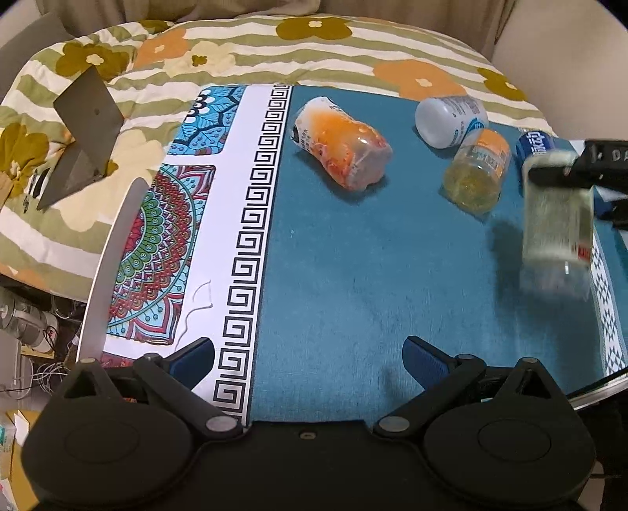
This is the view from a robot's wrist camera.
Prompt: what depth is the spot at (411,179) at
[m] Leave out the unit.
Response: 0.272

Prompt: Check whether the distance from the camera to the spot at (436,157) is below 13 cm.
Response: no

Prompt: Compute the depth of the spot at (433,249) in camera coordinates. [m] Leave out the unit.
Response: 0.242

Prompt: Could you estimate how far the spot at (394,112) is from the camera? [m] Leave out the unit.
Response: 0.316

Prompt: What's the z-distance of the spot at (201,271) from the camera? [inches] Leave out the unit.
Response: 8.9

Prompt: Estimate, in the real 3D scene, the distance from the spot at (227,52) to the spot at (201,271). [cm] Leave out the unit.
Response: 86.6

